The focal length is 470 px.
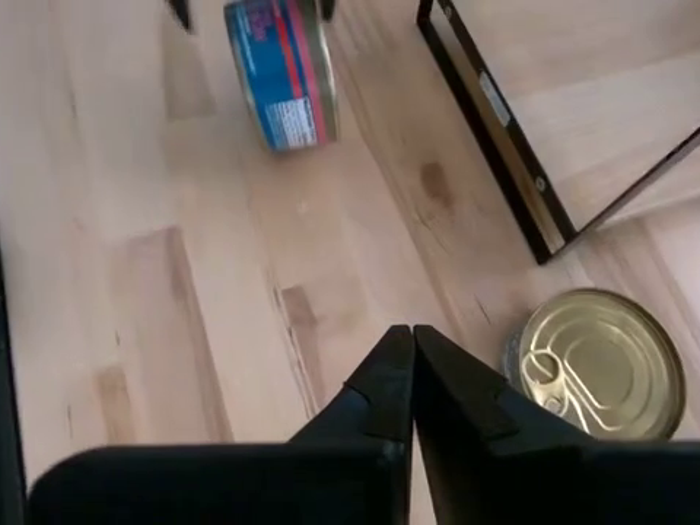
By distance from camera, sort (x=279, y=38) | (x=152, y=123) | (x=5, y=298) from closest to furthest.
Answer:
(x=279, y=38) → (x=5, y=298) → (x=152, y=123)

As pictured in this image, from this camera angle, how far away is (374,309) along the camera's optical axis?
26.6cm

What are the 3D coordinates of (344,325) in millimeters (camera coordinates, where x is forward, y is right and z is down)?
(262, -2, 35)

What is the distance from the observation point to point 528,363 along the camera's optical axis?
229 mm

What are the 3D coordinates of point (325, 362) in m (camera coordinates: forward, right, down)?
(0.255, -0.012, 0.053)

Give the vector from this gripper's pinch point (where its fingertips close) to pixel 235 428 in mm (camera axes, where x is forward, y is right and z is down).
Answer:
(132, -73, 64)

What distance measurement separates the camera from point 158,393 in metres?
0.245

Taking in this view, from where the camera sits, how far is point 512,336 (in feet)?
0.852

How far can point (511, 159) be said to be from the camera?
30.3 centimetres

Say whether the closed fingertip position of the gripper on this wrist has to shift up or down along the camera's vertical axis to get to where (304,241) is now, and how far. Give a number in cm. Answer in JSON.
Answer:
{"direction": "up", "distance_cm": 3.1}

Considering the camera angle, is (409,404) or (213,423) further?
(213,423)

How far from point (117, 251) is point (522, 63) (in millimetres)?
257

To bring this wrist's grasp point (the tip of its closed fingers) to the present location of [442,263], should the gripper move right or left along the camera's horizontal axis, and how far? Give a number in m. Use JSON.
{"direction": "right", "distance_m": 0.039}

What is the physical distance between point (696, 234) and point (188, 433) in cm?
32.5

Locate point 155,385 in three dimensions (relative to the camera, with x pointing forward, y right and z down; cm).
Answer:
(24.6, -9.9, 6.3)

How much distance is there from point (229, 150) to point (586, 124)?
21.1 centimetres

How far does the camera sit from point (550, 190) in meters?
0.250

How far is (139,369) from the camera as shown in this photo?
24.9cm

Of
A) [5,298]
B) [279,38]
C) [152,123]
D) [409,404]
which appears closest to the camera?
[409,404]

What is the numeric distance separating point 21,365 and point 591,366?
0.286 m

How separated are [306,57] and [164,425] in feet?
0.640

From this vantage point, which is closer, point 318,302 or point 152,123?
point 318,302

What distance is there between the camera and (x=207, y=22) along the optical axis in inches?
13.13

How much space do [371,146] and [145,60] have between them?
0.160m

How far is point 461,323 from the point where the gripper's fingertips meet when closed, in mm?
165

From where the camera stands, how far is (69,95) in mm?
306

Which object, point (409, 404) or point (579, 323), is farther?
point (579, 323)
